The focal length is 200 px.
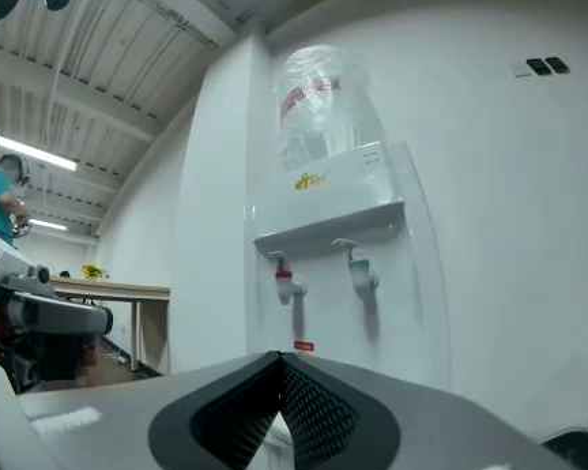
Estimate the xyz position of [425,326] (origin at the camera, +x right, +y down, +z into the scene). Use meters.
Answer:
(0.154, 0.102, 0.201)

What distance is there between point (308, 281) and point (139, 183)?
3.225m

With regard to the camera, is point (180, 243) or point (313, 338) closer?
point (313, 338)

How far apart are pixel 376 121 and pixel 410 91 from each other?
1.750 feet

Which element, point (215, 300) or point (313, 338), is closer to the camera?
point (313, 338)

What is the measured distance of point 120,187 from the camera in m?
3.194

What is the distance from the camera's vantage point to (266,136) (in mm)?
928

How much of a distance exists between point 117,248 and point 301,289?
357.1 centimetres

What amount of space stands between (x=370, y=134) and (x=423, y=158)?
38.5cm

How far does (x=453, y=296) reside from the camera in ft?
1.638

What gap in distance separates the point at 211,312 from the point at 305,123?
2.187 feet

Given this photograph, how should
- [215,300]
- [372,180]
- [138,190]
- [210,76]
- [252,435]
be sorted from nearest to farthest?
[252,435], [372,180], [215,300], [210,76], [138,190]

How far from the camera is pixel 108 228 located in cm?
333.3

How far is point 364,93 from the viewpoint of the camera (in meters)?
0.425

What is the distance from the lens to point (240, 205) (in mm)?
715

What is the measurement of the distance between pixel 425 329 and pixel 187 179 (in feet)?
3.879

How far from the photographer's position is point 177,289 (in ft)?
2.765

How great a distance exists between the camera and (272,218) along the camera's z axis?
1.151 feet

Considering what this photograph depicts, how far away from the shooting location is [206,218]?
822 millimetres

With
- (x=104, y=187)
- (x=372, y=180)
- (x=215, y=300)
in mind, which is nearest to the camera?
(x=372, y=180)

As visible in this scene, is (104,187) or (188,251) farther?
(104,187)

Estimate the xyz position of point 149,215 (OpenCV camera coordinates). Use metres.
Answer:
(-1.605, -0.240, 1.982)

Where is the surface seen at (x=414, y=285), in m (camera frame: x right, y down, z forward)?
(0.152, 0.061, 0.232)
